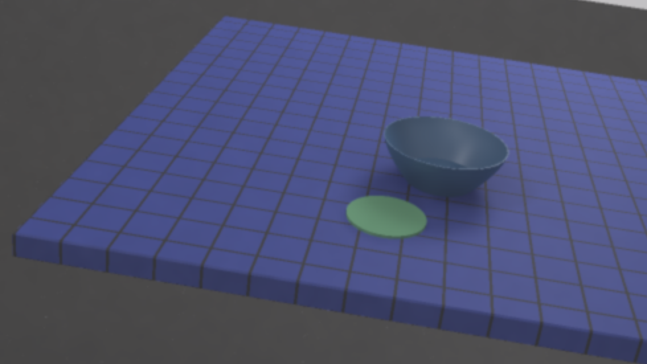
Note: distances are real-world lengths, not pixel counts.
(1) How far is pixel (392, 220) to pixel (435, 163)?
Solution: about 7.0 inches
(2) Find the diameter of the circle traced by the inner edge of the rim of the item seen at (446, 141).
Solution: about 6.3 inches
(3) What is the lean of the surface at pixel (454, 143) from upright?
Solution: about 33°
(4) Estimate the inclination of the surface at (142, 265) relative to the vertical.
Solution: about 0°
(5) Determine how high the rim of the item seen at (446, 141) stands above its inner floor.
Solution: about 1.9 inches
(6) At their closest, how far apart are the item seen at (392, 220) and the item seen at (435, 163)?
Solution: about 1.3 inches
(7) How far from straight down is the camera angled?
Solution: about 63°
